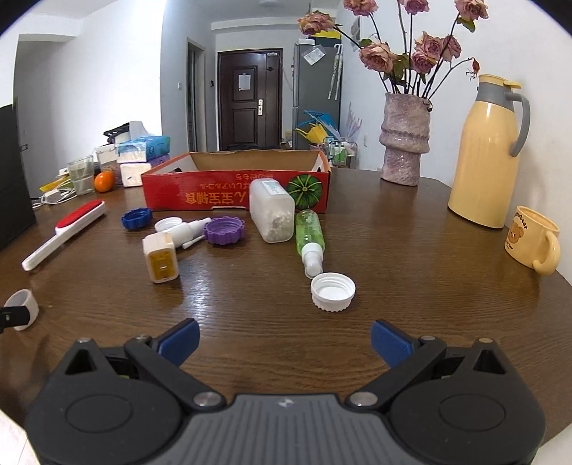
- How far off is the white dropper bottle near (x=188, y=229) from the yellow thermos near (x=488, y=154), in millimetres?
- 538 mm
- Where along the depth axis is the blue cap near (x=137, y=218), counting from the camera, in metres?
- 0.368 m
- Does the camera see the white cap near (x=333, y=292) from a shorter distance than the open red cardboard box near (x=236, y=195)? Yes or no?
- Yes
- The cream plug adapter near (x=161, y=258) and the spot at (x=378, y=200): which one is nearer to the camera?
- The cream plug adapter near (x=161, y=258)
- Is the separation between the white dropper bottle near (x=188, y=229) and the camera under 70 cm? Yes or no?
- Yes
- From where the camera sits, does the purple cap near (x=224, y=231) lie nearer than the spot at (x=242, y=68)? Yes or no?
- Yes
